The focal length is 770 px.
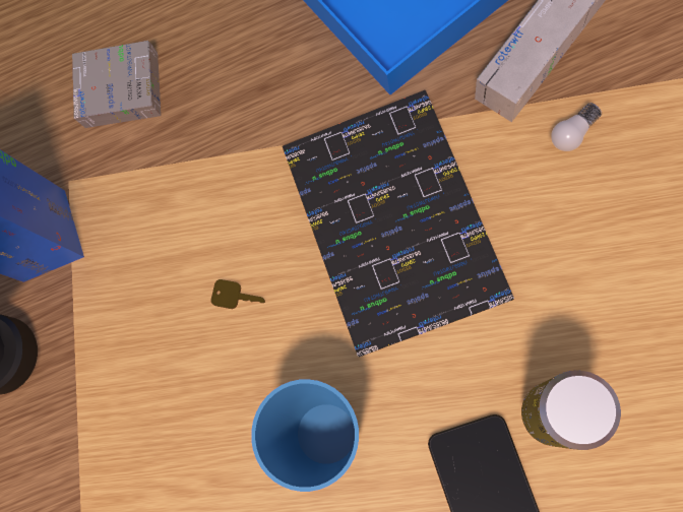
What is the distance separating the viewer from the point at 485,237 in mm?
679

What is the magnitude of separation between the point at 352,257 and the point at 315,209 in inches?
2.25

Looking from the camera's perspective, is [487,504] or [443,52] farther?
[443,52]

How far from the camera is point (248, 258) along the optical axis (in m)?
0.713

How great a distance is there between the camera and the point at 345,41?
0.735 metres

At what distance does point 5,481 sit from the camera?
0.697 metres

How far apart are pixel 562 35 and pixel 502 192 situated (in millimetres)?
146

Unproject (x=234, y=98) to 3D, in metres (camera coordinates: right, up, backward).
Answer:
(-0.106, 0.156, -0.752)

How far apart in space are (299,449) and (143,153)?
0.325 m

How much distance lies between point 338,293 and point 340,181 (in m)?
0.105

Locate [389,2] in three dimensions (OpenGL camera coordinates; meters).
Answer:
(0.047, 0.248, -0.750)

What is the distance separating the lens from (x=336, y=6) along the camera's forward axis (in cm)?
75.6

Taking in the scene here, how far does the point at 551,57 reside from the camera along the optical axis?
2.208 ft

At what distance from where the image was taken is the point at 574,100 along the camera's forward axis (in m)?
0.706

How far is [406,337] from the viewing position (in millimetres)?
669

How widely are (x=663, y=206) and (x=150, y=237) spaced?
0.467m

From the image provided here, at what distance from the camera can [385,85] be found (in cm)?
72.1

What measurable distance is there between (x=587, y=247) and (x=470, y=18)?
0.236 m

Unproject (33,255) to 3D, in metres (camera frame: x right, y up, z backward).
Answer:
(-0.279, 0.000, -0.686)
